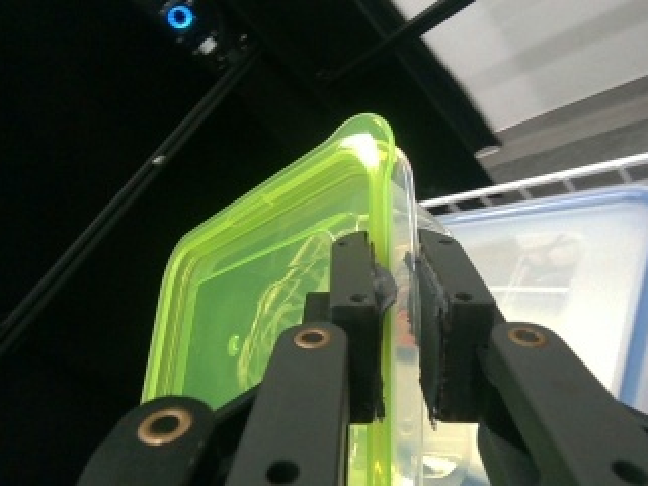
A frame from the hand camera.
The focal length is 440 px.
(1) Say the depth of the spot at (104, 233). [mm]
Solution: 1058 mm
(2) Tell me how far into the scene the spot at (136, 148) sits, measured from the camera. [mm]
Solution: 1118 mm
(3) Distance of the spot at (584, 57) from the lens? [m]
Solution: 1.464 m
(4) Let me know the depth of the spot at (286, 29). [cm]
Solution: 128.8 cm
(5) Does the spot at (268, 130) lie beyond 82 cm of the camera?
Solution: yes
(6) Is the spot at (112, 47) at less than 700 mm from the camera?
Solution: no
